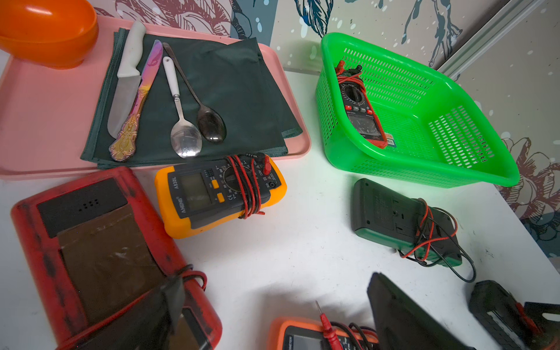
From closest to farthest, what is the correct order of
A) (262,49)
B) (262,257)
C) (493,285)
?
(262,257), (493,285), (262,49)

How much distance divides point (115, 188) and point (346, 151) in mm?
278

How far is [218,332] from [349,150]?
246mm

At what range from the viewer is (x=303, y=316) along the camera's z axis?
0.221m

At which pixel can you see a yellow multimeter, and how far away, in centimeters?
[217, 190], 20.9 centimeters

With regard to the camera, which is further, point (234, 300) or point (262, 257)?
point (262, 257)

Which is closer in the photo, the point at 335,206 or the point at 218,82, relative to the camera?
the point at 335,206

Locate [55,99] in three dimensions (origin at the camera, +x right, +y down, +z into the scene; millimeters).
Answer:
(-271, -83, 240)

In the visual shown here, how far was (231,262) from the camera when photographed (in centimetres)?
22.2

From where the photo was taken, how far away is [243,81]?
0.347 meters

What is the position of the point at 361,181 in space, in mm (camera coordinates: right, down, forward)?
(135, 15, 311)

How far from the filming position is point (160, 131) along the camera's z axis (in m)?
0.260

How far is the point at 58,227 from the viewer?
157mm

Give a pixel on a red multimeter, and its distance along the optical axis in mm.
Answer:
(91,242), 160 mm

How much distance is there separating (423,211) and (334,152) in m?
0.166

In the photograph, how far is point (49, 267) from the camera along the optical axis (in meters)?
0.143

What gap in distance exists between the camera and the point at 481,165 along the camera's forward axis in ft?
1.220

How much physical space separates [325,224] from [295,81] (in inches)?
11.35

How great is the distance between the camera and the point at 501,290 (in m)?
0.295
